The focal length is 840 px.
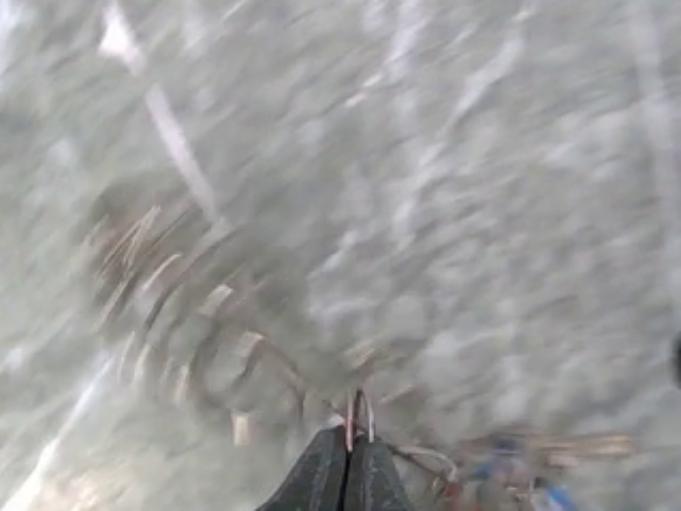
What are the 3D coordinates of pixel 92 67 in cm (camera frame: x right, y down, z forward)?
(-9.0, -6.8, 32.1)

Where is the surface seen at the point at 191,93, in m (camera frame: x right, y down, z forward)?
(-0.055, -0.059, 0.323)

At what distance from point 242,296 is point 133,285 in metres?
0.038

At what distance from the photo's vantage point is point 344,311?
305mm

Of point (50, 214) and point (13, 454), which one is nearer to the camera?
point (13, 454)

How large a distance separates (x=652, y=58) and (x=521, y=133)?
0.231ft

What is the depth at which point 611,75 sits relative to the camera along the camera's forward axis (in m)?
0.349

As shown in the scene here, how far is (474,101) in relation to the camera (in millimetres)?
337

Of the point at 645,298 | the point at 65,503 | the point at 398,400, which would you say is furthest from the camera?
the point at 645,298

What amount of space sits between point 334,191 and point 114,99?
8.7 cm

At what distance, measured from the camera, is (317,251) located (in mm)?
311

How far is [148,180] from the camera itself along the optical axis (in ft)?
1.019

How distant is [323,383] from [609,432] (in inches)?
4.29

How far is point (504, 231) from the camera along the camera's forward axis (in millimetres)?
322

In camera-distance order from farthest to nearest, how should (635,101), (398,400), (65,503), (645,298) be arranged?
(635,101)
(645,298)
(398,400)
(65,503)

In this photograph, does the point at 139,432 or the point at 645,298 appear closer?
the point at 139,432

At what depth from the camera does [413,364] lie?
30.2 cm

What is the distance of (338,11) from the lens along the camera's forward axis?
1.118ft

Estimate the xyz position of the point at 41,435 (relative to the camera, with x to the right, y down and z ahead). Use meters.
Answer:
(-0.100, 0.060, 0.279)

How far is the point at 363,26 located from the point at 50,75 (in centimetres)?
11.9

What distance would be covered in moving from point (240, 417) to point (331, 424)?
1.26 inches

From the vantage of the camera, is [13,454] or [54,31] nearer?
[13,454]

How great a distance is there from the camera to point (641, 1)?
1.187 feet
